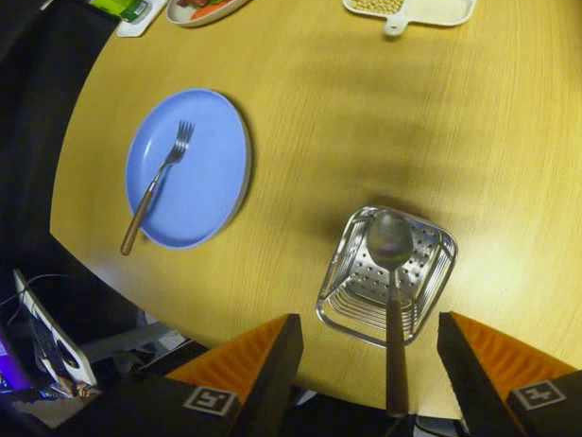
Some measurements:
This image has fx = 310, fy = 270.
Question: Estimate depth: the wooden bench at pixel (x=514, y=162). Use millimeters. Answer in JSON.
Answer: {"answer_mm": 231}

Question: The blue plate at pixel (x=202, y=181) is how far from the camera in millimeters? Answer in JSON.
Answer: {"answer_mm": 364}

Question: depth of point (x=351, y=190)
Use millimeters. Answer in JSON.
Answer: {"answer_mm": 299}

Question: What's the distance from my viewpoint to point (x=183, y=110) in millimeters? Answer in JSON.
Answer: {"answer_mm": 367}

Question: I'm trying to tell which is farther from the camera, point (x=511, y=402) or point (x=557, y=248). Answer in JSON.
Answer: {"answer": "point (x=557, y=248)"}

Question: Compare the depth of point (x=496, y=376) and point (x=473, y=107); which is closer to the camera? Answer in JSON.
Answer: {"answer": "point (x=496, y=376)"}

